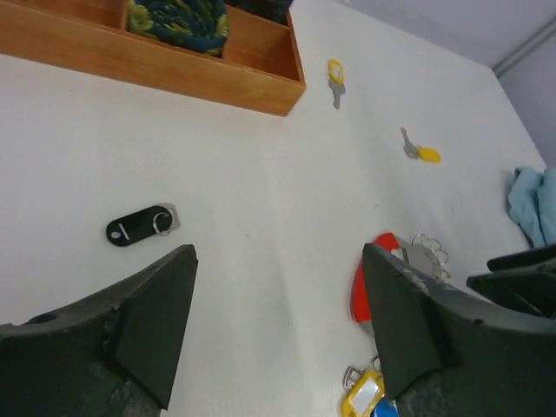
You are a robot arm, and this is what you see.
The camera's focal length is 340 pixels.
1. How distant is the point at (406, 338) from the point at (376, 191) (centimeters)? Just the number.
31.2
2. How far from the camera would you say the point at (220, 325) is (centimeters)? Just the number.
24.7
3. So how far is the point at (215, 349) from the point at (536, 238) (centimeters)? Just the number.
49.2
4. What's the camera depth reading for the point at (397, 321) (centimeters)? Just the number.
10.3
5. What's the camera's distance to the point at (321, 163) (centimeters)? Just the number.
37.2
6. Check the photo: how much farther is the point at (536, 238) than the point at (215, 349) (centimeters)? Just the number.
25.3
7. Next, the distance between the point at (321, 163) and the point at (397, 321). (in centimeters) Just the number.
28.2
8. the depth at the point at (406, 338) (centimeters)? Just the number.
9.7
